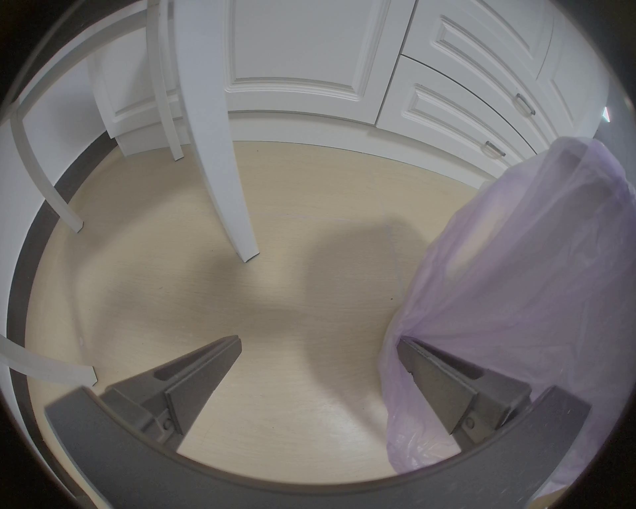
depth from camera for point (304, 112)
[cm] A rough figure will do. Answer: 32 cm
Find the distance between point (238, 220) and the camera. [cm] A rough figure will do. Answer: 16 cm
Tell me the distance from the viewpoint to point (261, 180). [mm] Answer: 311 mm
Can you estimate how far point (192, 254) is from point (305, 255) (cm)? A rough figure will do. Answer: 17 cm
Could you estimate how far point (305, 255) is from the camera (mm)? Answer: 243 mm
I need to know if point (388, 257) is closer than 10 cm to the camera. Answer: nope
